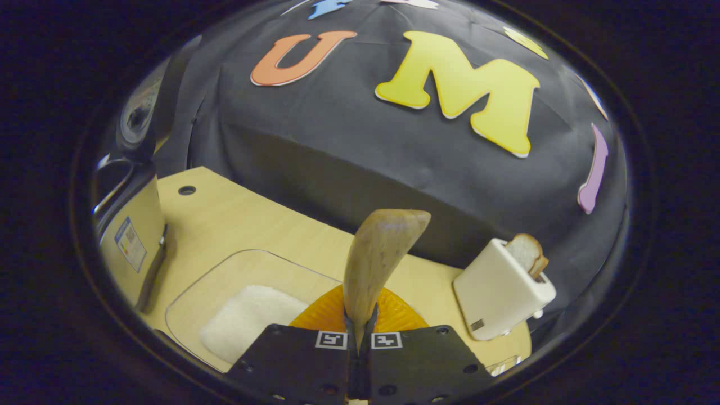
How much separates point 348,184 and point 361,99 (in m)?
0.235

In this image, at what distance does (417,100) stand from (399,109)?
0.048 meters

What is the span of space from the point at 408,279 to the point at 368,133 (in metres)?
0.357

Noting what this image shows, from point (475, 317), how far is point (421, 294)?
129mm

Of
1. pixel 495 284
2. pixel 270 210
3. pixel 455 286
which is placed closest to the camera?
pixel 495 284

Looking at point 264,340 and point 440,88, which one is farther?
point 440,88

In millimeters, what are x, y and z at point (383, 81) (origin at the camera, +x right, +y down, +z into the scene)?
(60, -354, 310)

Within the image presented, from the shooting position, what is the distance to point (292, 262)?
0.951 feet

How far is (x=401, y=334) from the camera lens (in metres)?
0.068

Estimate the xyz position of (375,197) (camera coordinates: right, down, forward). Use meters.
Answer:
(0.043, -0.056, 0.418)

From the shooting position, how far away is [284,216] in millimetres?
415

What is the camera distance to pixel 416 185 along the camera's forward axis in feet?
1.223

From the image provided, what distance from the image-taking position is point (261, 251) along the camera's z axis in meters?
0.286

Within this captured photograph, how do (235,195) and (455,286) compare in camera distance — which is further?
(235,195)

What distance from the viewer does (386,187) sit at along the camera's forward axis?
0.397 metres

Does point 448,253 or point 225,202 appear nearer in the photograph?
point 225,202

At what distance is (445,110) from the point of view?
0.293 meters

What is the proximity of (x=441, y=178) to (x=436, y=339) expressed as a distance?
0.357 m

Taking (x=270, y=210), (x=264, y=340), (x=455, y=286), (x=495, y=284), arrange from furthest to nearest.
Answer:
1. (x=270, y=210)
2. (x=455, y=286)
3. (x=495, y=284)
4. (x=264, y=340)

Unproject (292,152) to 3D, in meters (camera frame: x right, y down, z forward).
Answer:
(-0.165, -0.194, 0.431)

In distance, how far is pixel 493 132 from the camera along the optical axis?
0.269 m

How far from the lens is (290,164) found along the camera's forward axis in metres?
0.448

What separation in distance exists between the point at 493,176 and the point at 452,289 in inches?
11.77
